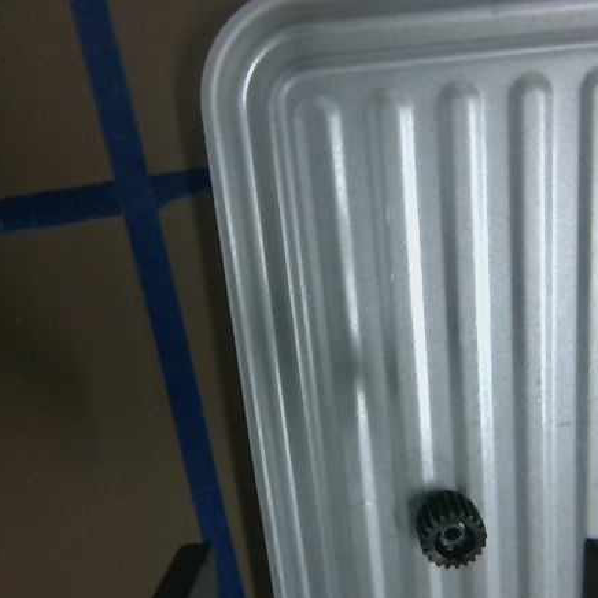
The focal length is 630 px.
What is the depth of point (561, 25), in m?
0.171
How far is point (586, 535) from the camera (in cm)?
21.5
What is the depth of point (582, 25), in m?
0.171
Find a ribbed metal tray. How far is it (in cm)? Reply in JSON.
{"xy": [502, 222], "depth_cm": 18.5}
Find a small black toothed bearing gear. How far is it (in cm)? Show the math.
Location: (450, 528)
Edge pixels: (441, 492), (460, 565)
Size in the image = √((460 - 441)² + (565 - 492)²) = 75 px
Actual size ≈ 2.3 cm
Distance = focal length × actual size / size in the image = 630 × 2.3 / 75 = 19.3 cm
